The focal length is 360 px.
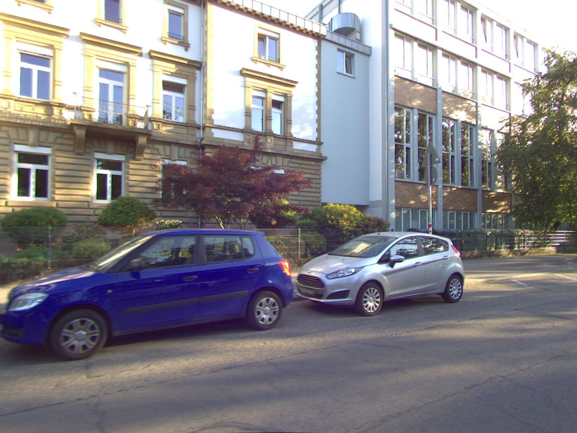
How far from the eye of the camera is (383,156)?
21.5m

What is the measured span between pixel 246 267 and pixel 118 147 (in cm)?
1253

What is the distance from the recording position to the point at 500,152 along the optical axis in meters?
22.8

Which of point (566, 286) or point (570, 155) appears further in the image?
point (570, 155)

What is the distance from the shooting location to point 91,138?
14.5 m

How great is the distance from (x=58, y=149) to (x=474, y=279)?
15728 millimetres

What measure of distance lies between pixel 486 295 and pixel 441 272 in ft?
5.22

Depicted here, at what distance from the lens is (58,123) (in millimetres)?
13747

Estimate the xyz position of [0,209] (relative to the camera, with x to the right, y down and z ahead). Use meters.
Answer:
(-10.71, -0.27, 12.90)

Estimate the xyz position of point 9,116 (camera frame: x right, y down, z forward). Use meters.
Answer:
(-10.38, -3.58, 12.93)

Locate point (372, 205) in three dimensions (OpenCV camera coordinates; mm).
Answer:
(5171, -653, 22151)

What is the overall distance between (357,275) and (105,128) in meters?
12.6

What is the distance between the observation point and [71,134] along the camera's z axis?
14.2m

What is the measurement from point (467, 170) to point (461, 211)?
310 cm

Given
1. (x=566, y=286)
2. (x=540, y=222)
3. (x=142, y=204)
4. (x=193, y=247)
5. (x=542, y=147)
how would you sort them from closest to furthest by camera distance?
(x=193, y=247) < (x=566, y=286) < (x=142, y=204) < (x=542, y=147) < (x=540, y=222)

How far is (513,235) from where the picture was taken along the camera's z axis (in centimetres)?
2111

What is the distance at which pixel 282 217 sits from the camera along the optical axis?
14936 mm

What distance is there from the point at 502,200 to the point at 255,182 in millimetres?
24213

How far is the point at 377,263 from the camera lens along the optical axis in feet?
21.6

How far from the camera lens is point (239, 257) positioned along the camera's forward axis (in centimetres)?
529

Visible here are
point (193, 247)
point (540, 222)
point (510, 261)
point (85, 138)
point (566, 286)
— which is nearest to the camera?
point (193, 247)

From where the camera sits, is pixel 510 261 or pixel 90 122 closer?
pixel 90 122

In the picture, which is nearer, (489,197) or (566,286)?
(566,286)
